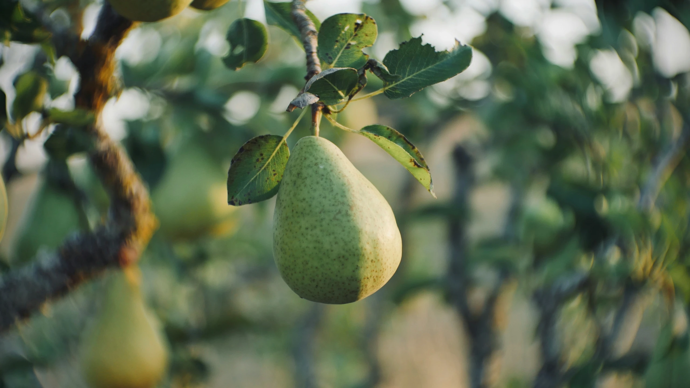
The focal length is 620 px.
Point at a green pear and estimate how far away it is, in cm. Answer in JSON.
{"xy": [332, 227], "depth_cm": 33.4}
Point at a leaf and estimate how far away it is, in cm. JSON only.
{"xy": [422, 66], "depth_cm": 33.6}
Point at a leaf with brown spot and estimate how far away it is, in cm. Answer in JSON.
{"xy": [400, 151], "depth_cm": 32.7}
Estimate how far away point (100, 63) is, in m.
0.456
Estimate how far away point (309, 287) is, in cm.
33.4
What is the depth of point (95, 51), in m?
0.447
